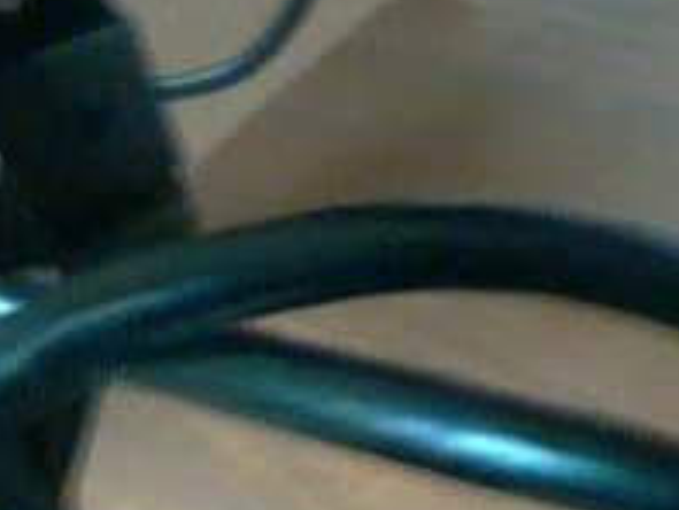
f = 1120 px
The real-world distance between pixel column 339, row 46 and pixel column 391, row 36 is approximately 6cm.
Between pixel column 163, row 32 and pixel column 112, row 315, the one that lies farther from the camera is pixel column 163, row 32.
The estimated depth of pixel column 56, row 156 from the camera is 18cm.
The depth of pixel column 391, row 36 is 108cm.
The range from the camera to pixel column 339, row 46 is 112cm.
The estimated depth of pixel column 611, row 205 from the camera is 72cm.
From the look of it, pixel column 94, row 487 is 78cm from the camera.
